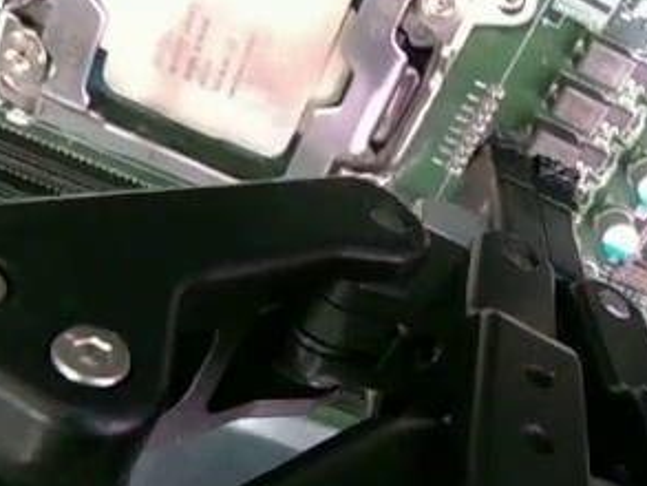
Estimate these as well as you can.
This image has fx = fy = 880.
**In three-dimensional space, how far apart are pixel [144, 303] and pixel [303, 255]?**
2.3 cm

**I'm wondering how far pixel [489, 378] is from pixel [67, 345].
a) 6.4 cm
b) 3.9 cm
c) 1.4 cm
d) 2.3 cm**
b

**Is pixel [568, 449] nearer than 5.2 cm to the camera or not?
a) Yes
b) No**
b

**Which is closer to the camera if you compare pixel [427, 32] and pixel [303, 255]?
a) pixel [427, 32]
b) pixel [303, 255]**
b

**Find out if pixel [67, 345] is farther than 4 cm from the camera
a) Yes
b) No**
a

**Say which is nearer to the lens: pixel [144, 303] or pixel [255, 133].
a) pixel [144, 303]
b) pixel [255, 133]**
a

